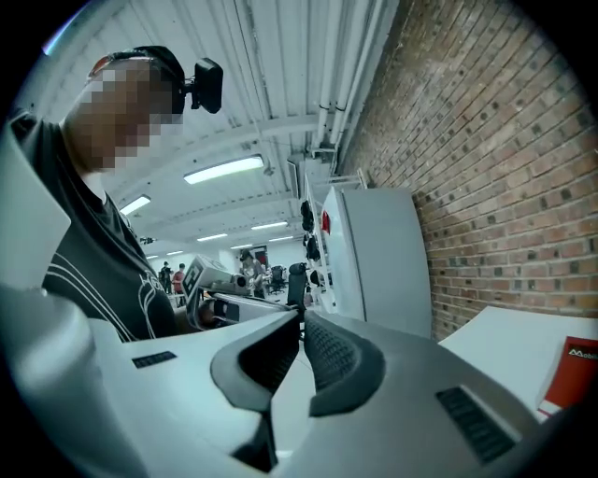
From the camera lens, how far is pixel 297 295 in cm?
183.7

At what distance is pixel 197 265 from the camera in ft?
0.661

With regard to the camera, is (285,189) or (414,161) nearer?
(414,161)

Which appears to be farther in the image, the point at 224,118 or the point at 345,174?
the point at 345,174

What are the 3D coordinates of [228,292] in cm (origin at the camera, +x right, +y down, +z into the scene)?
(-11.0, 8.2, 19.3)

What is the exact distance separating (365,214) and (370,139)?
108.9 centimetres

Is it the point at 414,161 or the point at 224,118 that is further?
the point at 224,118

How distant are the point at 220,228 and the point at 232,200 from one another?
1197 millimetres

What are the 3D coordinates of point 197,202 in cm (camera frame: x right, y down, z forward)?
(-264.1, -94.9, 307.6)

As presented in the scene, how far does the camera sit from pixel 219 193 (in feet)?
9.859

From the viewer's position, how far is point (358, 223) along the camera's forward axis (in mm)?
785

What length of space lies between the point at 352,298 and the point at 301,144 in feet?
7.725

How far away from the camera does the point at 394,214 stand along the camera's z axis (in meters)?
0.801

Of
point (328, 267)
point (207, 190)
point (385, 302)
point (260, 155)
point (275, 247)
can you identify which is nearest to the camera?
point (385, 302)

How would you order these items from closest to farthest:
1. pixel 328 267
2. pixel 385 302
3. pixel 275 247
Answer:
pixel 385 302 < pixel 328 267 < pixel 275 247

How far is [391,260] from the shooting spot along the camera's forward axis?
2.479ft

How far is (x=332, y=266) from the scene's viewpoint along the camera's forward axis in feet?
3.801

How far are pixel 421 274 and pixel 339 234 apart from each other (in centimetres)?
62.4

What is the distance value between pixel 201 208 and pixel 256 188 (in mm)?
1792

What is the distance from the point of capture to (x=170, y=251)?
3.854 metres

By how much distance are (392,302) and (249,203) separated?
11.919 feet

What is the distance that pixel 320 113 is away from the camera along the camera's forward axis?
121.7 cm

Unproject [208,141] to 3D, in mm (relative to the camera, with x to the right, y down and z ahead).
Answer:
(-1295, -1379, 1539)
